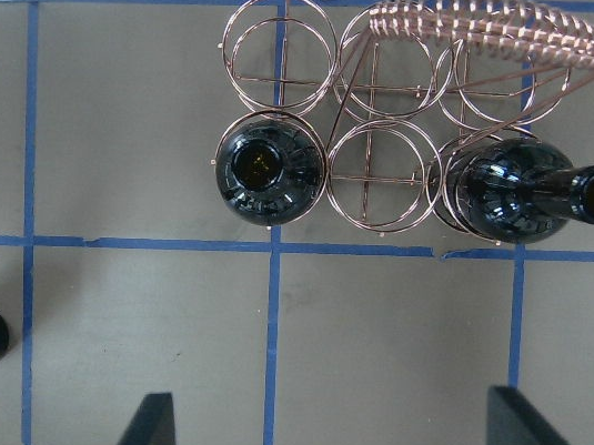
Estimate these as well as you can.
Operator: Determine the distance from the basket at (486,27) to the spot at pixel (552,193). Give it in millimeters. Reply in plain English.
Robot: They're about 137 millimeters apart.
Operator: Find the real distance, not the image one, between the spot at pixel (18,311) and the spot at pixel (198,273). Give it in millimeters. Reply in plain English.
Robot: That's roughly 186 millimeters.
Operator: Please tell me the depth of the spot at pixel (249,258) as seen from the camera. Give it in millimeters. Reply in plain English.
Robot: The camera is 506 millimeters from the spot at pixel (249,258).
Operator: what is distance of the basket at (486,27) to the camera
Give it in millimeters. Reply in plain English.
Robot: It's about 171 millimeters away.
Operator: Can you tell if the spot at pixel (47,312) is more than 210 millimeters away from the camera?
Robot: yep
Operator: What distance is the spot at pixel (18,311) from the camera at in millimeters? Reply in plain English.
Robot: It's 514 millimeters away.
